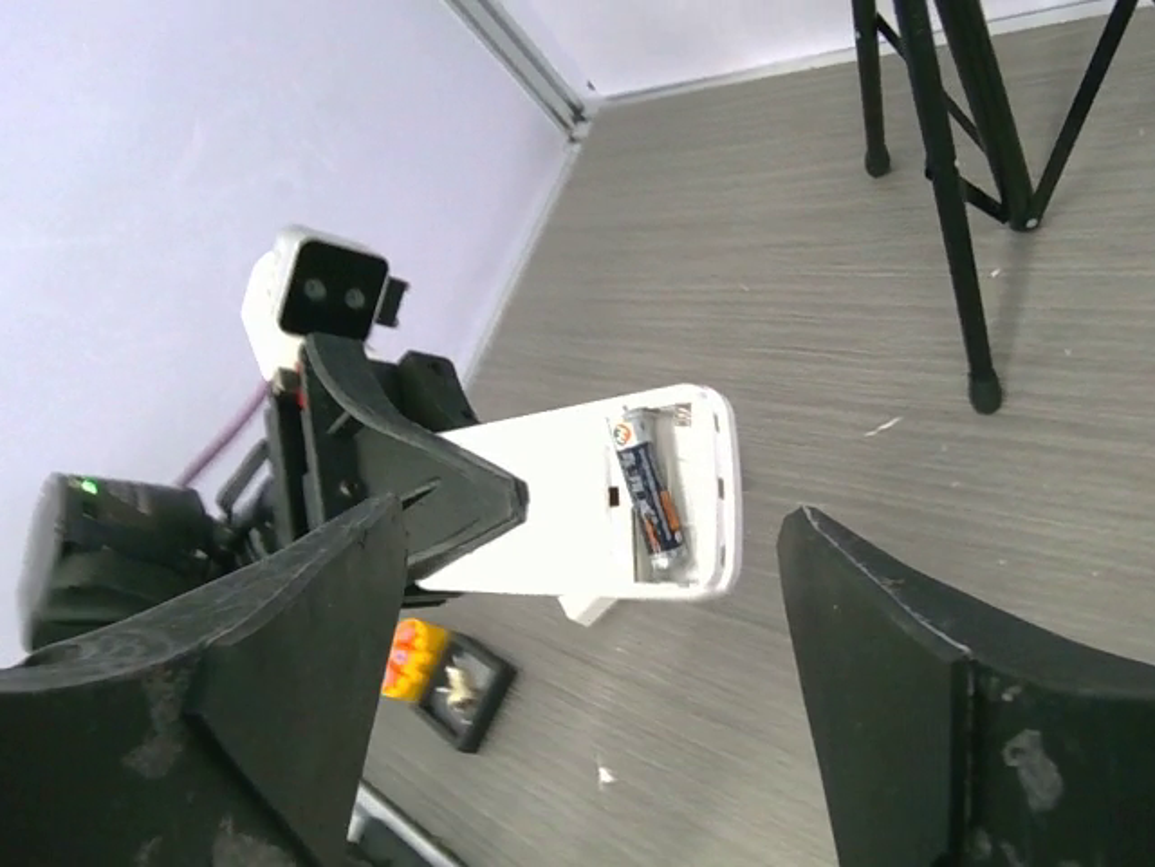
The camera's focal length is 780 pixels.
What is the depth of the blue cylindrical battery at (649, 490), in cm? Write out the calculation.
Physical span ≈ 4.1 cm
Edge pixels: (628, 412), (670, 566)
Apparent span = √((670 - 628)² + (566 - 412)²) = 160 px
Depth = focal length · physical span / apparent span = 780 · 4.1 / 160 = 20.0 cm
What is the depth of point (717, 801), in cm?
46.6
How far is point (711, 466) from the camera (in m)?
0.191
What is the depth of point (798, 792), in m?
0.440
